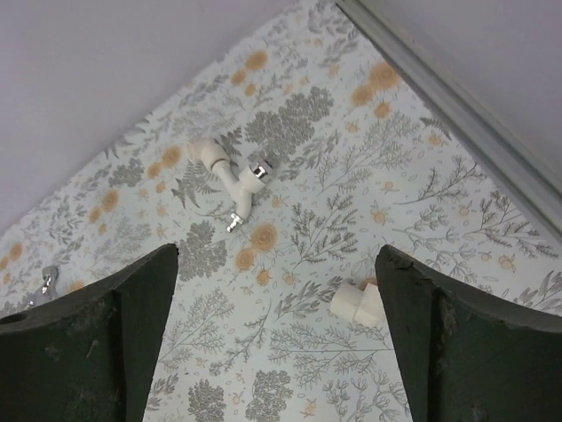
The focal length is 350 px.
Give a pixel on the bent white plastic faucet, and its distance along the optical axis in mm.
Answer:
(228, 176), 512 mm

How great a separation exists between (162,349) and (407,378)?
461 mm

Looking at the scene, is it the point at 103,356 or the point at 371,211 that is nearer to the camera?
the point at 103,356

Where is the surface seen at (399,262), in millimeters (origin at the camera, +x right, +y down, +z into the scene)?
(42, 18, 122)

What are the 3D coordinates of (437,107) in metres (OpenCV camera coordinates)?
(0.198, -0.132, 0.439)

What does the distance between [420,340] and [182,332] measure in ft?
1.48

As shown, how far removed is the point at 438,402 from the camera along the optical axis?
9.3 cm

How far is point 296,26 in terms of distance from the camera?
56.7cm

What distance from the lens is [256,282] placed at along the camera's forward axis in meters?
0.47

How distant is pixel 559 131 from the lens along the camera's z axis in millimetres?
329

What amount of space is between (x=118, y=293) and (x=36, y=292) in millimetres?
662

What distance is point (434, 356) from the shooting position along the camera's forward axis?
95mm

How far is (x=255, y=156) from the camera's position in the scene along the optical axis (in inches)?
20.72

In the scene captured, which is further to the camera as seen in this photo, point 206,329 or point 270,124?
point 270,124

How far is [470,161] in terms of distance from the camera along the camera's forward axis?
403mm

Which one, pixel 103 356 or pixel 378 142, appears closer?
pixel 103 356

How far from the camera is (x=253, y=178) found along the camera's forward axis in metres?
0.48

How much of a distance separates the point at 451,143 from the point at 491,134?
4.4 cm

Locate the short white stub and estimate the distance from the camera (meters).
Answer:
(353, 300), 0.378 meters
